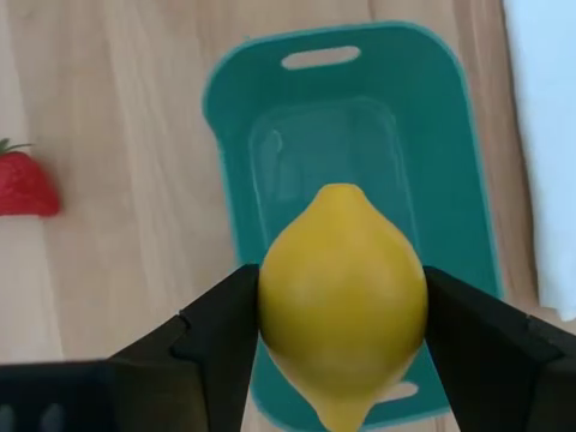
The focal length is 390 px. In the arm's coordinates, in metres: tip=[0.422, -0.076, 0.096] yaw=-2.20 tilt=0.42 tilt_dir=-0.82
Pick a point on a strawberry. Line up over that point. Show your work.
Strawberry: pixel (7, 186)
Spot straight below the gripper: (346, 287)
Offset right in the picture ≈ -0.141 m
Offset up in the picture ≈ 0.039 m
Picture right, in the arm's axes = (cos(yaw), sin(yaw)) = (cos(-2.20), sin(-2.20)) = (-0.589, -0.808)
Picture up, in the arm's axes = (-sin(yaw), cos(yaw)) = (0.808, -0.589)
Move = offset right * picture right + offset up * picture up = -0.141 * (-0.589, -0.808) + 0.039 * (0.808, -0.589) = (0.115, 0.091) m
Target = tip + move = (0.422, -0.076) + (0.115, 0.091) = (0.537, 0.015) m
Length of the move = sqrt(0.115^2 + 0.091^2) = 0.147 m
Already lined up (within 0.02 m)? 0.147 >= 0.02, so no
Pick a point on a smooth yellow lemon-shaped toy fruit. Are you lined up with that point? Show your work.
Smooth yellow lemon-shaped toy fruit: pixel (343, 287)
Spot straight below the gripper: (346, 287)
Offset right in the picture ≈ -0.005 m
Offset up in the picture ≈ 0.004 m
Picture right, in the arm's axes = (cos(yaw), sin(yaw)) = (cos(-2.20), sin(-2.20)) = (-0.589, -0.808)
Picture up, in the arm's axes = (-sin(yaw), cos(yaw)) = (0.808, -0.589)
Move = offset right * picture right + offset up * picture up = -0.005 * (-0.589, -0.808) + 0.004 * (0.808, -0.589) = (0.006, 0.002) m
Target = tip + move = (0.422, -0.076) + (0.006, 0.002) = (0.428, -0.074) m
Length of the move = sqrt(0.006^2 + 0.002^2) = 0.006 m
Lined up (within 0.02 m)? 0.006 < 0.02, so yes
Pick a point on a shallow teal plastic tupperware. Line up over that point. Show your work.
Shallow teal plastic tupperware: pixel (359, 120)
Spot straight below the gripper: (346, 287)
Offset right in the picture ≈ 0.023 m
Offset up in the picture ≈ 0.079 m
Picture right, in the arm's axes = (cos(yaw), sin(yaw)) = (cos(-2.20), sin(-2.20)) = (-0.589, -0.808)
Picture up, in the arm's axes = (-sin(yaw), cos(yaw)) = (0.808, -0.589)
Move = offset right * picture right + offset up * picture up = 0.023 * (-0.589, -0.808) + 0.079 * (0.808, -0.589) = (0.050, -0.065) m
Target = tip + move = (0.422, -0.076) + (0.050, -0.065) = (0.472, -0.141) m
Length of the move = sqrt(0.050^2 + (-0.065)^2) = 0.082 m
Already lined up (within 0.02 m)? 0.082 >= 0.02, so no
